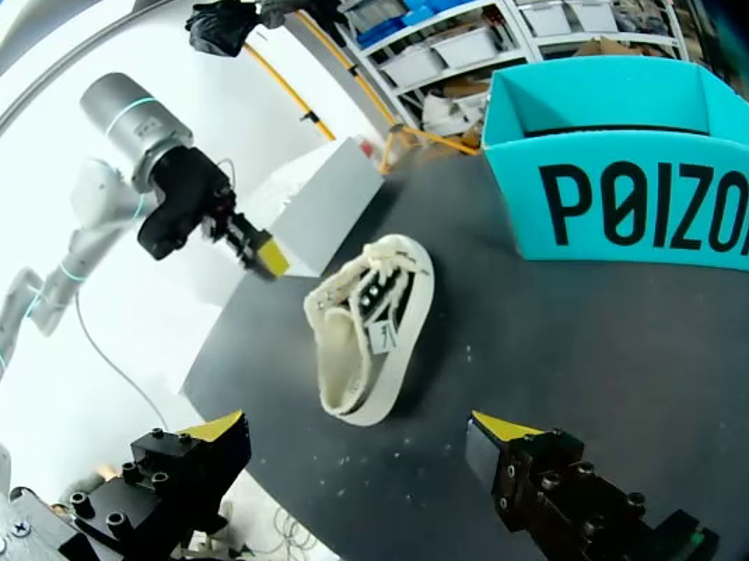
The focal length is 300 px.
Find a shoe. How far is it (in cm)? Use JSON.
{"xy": [366, 335], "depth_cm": 30.4}
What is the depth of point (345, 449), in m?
0.32
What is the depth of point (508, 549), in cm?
16.5
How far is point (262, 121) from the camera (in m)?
1.60
